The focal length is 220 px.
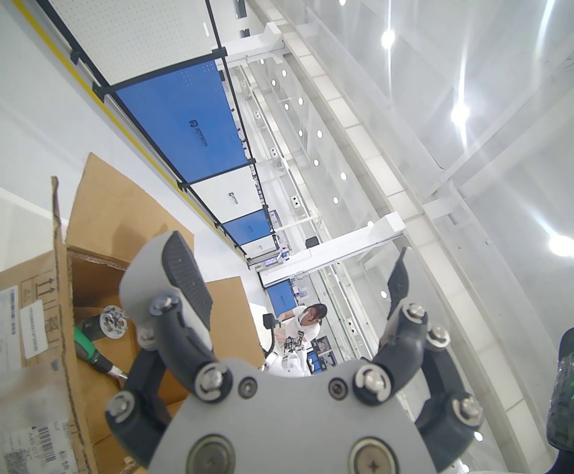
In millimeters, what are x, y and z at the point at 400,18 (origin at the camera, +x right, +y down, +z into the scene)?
(2187, -4456, 3985)

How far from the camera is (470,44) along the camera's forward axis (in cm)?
313.1

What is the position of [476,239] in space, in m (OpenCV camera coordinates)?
(3.703, 0.050, 4.156)

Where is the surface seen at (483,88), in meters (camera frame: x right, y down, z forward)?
(3.174, -2.462, 3.245)

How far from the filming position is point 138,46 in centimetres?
154.9

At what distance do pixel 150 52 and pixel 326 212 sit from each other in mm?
6284

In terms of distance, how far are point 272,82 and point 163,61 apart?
7.609 meters

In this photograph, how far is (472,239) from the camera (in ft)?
13.900

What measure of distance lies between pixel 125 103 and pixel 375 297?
7.238 meters

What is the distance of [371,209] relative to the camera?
604.9cm

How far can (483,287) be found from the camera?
428.8 cm

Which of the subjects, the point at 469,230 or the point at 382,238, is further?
the point at 382,238

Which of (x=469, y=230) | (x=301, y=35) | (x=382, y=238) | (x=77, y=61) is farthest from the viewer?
(x=301, y=35)

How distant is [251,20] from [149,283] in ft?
33.004

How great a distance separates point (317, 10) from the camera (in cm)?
574.3

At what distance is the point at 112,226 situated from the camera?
0.879 ft

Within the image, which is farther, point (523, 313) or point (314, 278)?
point (314, 278)

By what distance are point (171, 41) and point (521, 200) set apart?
5.165 metres

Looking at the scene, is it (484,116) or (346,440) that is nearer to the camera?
(346,440)

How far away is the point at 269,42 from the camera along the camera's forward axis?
254.37 inches

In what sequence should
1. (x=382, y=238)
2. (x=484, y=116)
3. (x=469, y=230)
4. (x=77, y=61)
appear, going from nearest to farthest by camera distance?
(x=77, y=61) → (x=484, y=116) → (x=469, y=230) → (x=382, y=238)

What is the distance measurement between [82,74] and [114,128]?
1.421 feet

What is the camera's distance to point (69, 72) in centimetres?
138.7
